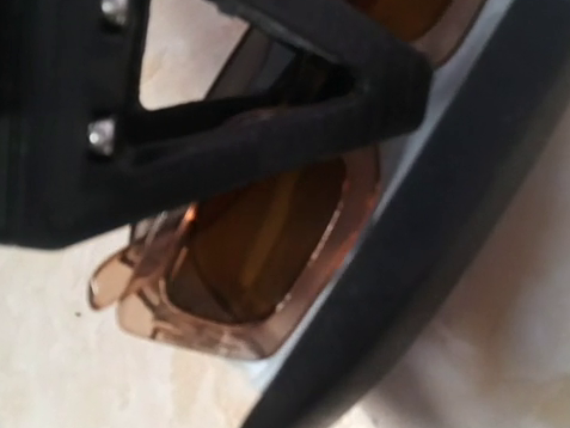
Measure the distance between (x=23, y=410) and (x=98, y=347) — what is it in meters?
0.052

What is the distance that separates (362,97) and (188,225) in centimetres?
4.7

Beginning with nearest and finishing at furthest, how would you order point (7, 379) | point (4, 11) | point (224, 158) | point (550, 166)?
point (4, 11)
point (224, 158)
point (550, 166)
point (7, 379)

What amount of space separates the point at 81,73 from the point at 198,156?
25 mm

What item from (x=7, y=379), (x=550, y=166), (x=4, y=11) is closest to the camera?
(x=4, y=11)

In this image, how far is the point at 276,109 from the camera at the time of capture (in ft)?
0.465

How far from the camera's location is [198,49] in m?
0.239

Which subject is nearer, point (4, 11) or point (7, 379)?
point (4, 11)

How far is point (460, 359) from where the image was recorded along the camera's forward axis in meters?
0.145

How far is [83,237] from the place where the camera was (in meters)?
0.097

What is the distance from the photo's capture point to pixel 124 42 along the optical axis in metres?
0.094

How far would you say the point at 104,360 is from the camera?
0.216 meters

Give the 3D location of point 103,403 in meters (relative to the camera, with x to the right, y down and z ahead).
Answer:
(-0.065, 0.068, 0.210)

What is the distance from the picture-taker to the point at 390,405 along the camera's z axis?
0.151 meters

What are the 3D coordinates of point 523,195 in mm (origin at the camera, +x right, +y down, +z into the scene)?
(60, -4, 147)

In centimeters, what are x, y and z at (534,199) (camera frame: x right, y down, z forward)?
(6.2, -0.3, 14.6)

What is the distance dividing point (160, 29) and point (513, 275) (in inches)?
7.39

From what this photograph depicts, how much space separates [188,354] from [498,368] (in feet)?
0.326

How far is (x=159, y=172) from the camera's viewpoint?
10.0cm

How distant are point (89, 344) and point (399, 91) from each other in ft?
0.529

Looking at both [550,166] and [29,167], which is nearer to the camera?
[29,167]

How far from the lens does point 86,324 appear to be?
0.227 m

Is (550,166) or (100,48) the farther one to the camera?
(550,166)
